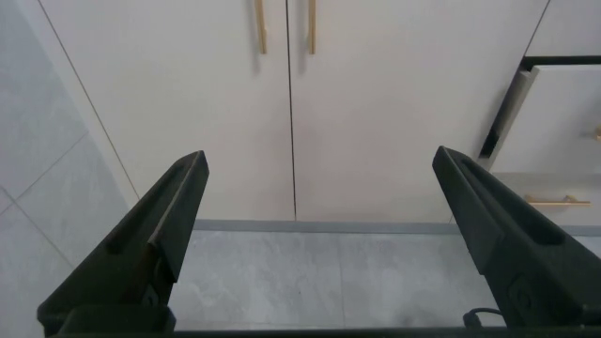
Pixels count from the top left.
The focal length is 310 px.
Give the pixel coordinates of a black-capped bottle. I can't spot any black-capped bottle.
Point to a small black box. This image doesn't seem to have a small black box in it.
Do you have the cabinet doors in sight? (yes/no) Yes
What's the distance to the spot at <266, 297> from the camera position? 29.9 in, roughly.
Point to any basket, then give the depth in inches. No basket in view, so I can't say.
